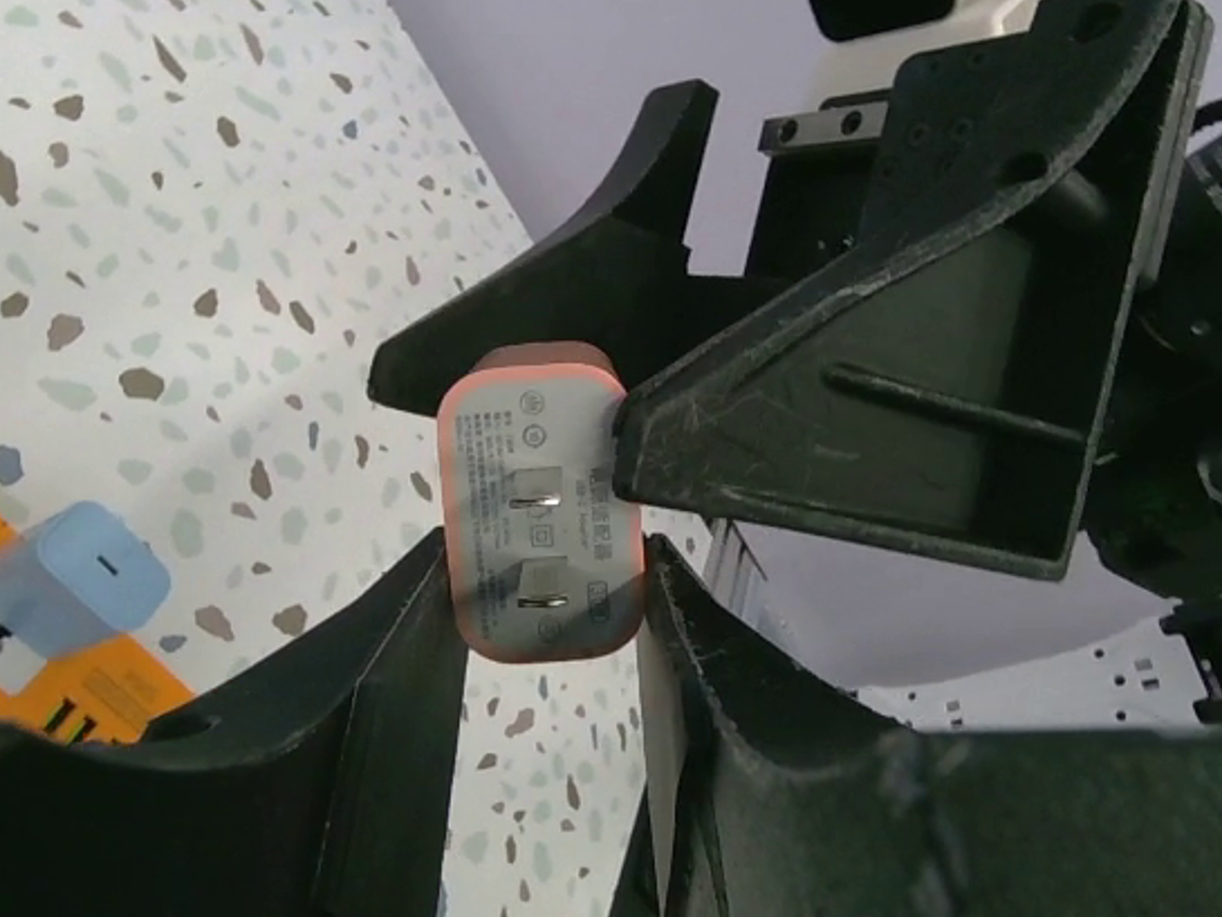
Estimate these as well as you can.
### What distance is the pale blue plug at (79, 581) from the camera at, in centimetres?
Close to 26.4 cm.

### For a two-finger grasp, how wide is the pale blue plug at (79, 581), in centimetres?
Looks like 4.9 cm.

